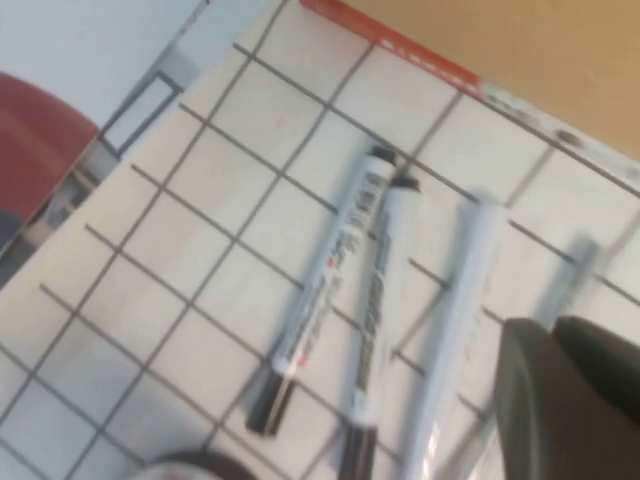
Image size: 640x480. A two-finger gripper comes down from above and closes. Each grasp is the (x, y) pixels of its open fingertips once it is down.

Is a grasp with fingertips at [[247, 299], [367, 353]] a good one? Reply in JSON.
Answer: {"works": true}

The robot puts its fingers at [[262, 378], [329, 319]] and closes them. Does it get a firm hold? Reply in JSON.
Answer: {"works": false, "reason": "too_narrow"}

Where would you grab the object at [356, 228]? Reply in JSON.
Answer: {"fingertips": [[278, 267], [366, 314]]}

